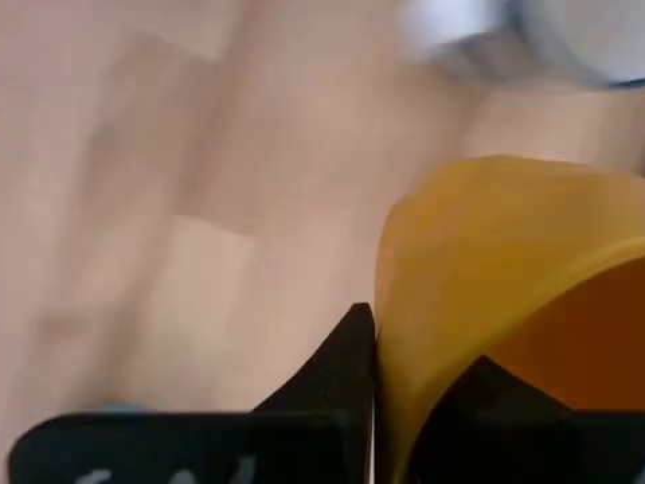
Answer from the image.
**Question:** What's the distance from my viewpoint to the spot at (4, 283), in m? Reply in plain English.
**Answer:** The distance between the lens and the spot at (4, 283) is 0.24 meters.

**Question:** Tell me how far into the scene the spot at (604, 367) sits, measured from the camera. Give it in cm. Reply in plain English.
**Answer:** From the viewpoint of this photo, the spot at (604, 367) is 12 centimeters away.

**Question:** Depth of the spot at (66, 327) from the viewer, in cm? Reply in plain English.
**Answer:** Relative to the camera, the spot at (66, 327) sits at a depth of 25 centimeters.

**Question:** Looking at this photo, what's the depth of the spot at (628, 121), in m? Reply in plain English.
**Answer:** The spot at (628, 121) lies at roughly 0.26 meters from the camera.

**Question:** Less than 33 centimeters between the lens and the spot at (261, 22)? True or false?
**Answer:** true

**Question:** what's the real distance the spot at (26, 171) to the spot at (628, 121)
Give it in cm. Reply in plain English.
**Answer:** As the crow flies, the spot at (26, 171) to the spot at (628, 121) is 34 centimeters.

